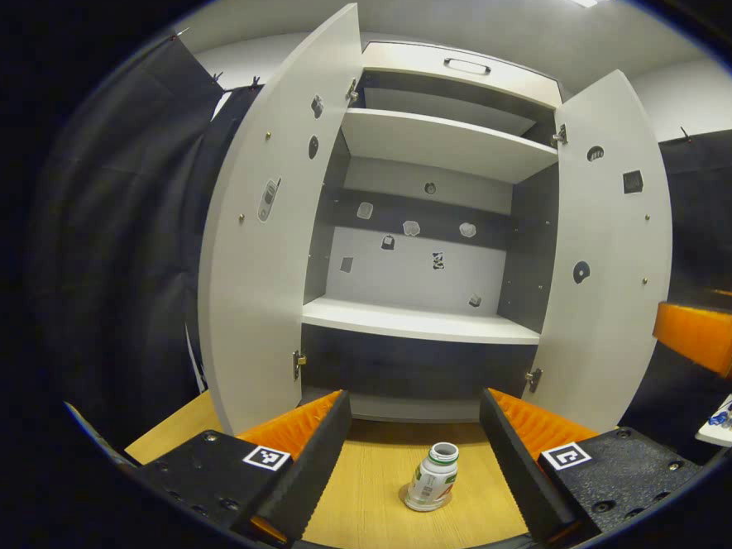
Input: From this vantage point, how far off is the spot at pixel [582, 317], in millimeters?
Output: 306 millimeters
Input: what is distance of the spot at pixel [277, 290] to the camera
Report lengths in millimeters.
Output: 333 millimeters
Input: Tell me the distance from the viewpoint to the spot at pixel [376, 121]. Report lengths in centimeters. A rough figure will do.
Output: 47 centimeters
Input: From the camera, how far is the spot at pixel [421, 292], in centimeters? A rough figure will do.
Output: 71 centimeters
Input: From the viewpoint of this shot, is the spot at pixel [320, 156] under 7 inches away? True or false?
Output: false
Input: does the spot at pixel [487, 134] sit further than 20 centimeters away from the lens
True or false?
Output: true
